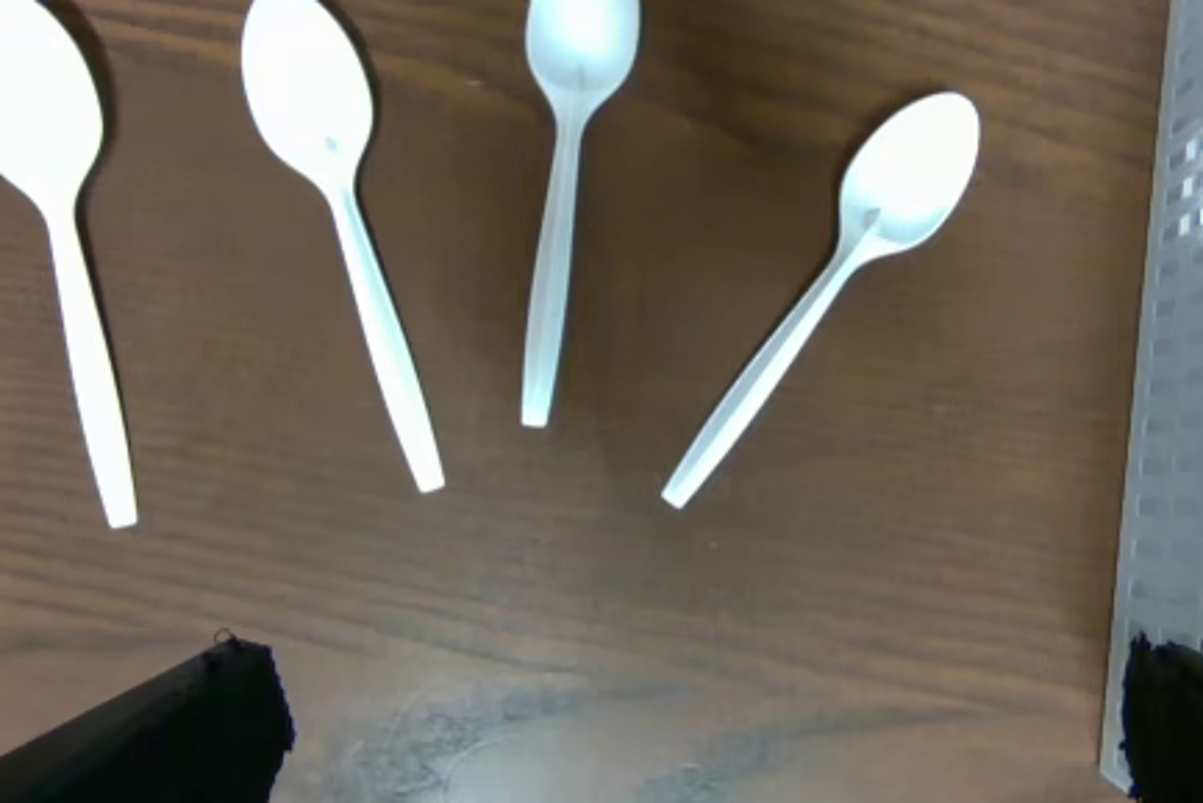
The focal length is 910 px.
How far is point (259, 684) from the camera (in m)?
0.095
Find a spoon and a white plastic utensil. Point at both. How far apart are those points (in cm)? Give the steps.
Spoon: pixel (912, 165), depth ≈ 31.0 cm
White plastic utensil: pixel (29, 81), depth ≈ 28.3 cm
Offset across the image ≈ 28.7 cm
Depth offset = 31.0 - 28.3 = 2.7 cm
Distance = sqrt(offset across the image^2 + depth offset^2) = sqrt(28.7^2 + 2.7^2) = 28.8 cm
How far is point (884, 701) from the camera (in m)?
0.294
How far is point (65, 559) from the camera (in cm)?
27.4
